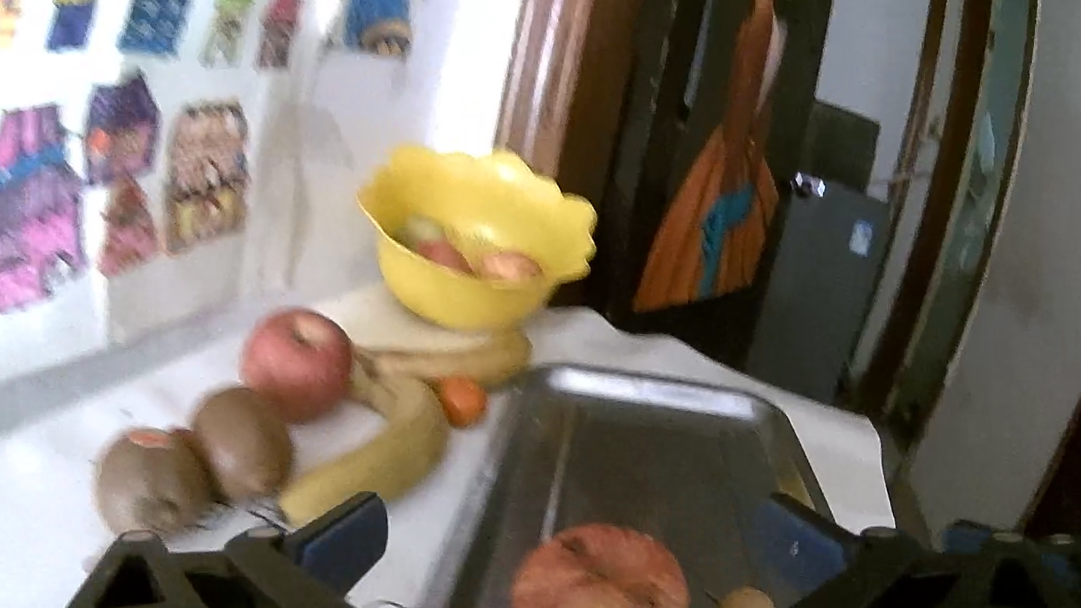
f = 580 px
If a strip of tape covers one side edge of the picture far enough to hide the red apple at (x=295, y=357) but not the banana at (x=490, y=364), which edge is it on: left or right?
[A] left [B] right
[A]
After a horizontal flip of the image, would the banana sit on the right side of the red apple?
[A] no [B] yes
[A]
